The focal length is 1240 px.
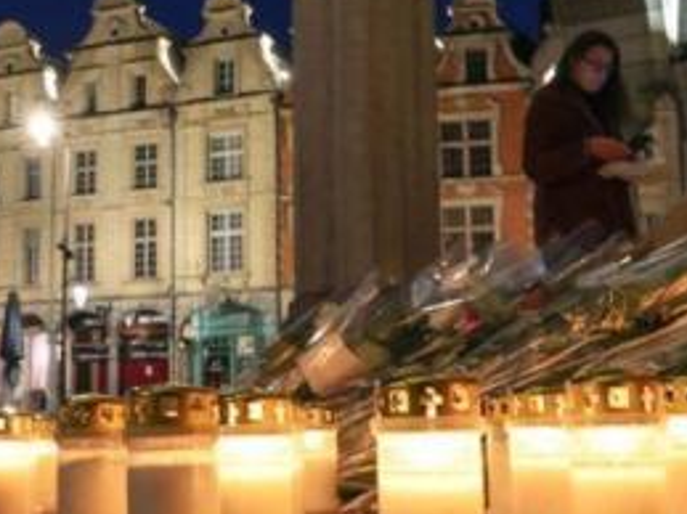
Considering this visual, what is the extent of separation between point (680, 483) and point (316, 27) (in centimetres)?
510

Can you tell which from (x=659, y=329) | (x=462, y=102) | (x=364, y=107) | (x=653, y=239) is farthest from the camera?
(x=462, y=102)

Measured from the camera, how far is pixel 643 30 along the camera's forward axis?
13.9 m

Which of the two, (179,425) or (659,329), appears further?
(659,329)

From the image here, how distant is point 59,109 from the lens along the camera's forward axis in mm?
34918

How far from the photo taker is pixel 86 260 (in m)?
34.2

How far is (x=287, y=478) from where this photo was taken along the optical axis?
245 centimetres

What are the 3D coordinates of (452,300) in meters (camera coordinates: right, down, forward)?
(0.36, 0.14, 4.12)

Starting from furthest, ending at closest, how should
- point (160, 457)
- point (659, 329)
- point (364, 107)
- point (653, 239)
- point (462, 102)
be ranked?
point (462, 102) → point (364, 107) → point (653, 239) → point (659, 329) → point (160, 457)

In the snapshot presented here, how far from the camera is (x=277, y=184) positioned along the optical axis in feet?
106

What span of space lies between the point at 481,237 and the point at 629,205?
25.2 m

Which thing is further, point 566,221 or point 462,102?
point 462,102

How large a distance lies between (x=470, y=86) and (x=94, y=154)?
35.5 ft

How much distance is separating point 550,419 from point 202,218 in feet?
101

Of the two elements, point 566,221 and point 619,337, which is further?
point 566,221

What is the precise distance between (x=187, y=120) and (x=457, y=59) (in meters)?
7.51

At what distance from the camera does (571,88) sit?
18.6 feet

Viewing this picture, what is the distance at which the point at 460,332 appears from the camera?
13.1 feet

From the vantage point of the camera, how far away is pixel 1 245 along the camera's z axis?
116 feet

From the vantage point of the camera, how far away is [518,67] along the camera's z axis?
3149cm

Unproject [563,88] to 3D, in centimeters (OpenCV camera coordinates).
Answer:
(99, -77, 564)

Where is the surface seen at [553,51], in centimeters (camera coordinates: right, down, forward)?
(200, -198, 1190)

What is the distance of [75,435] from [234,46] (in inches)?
1235
